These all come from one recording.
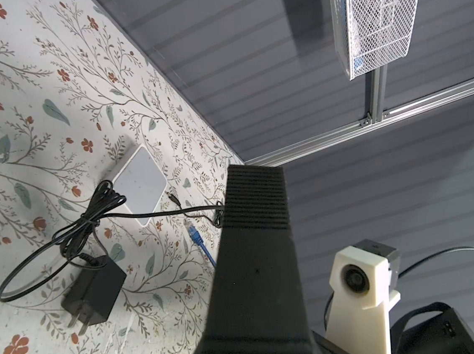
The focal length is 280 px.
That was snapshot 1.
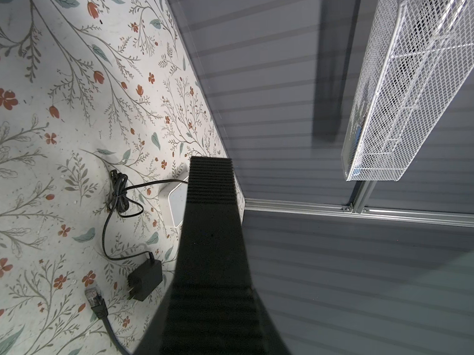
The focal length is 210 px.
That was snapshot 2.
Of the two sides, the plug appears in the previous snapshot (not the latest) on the left.
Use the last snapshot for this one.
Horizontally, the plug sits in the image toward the left.
